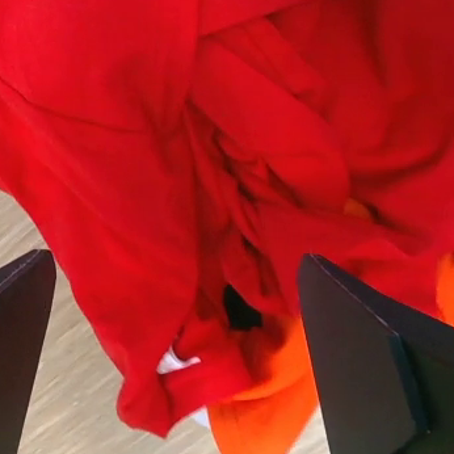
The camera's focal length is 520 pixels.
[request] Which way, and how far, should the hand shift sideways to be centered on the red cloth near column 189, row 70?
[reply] 0.5 centimetres right
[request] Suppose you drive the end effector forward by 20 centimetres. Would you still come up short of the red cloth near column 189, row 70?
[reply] No
